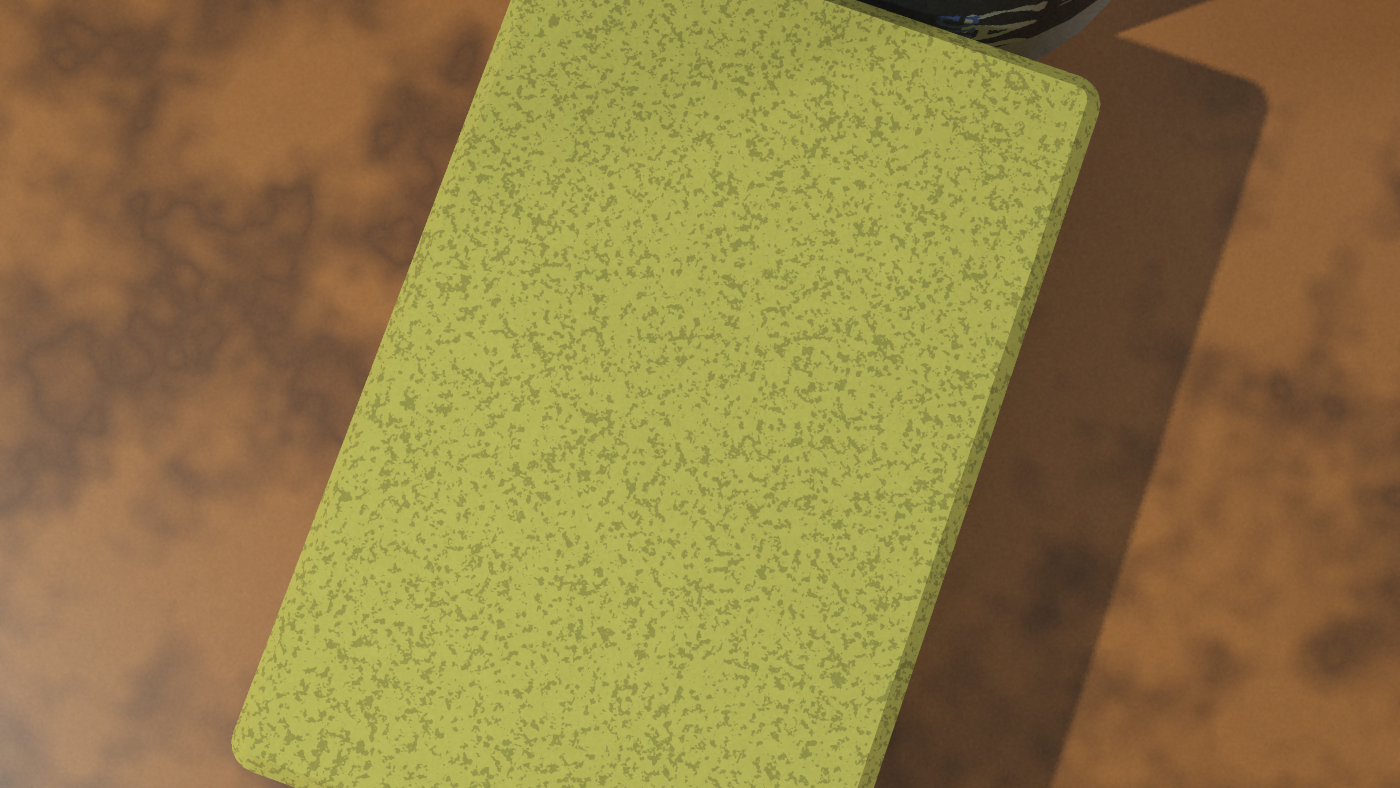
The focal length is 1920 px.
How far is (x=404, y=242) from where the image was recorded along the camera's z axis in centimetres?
27.0

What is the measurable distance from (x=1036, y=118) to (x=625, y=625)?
0.258ft

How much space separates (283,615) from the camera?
0.739 feet

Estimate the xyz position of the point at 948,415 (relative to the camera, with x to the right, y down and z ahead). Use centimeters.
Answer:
(2.9, 0.3, 22.7)

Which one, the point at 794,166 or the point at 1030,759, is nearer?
the point at 794,166

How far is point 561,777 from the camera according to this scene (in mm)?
222

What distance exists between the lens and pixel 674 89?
0.763ft

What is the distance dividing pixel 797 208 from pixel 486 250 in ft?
0.12

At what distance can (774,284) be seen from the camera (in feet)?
0.75

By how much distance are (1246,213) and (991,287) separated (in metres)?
0.06

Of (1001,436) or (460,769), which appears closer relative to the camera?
(460,769)

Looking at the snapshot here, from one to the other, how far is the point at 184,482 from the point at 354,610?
0.05 m

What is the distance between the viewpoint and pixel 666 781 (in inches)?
8.72

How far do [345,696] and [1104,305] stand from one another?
0.388ft

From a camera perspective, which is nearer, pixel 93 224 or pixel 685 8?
pixel 685 8

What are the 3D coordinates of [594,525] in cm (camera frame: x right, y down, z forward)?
(-1.2, 1.5, 22.6)

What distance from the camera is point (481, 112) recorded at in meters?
0.23

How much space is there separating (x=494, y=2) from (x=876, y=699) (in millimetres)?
116

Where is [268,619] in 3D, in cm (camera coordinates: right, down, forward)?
(-5.9, 3.1, 26.3)

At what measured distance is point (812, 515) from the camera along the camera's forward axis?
22.6 centimetres

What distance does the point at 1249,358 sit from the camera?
0.27 m
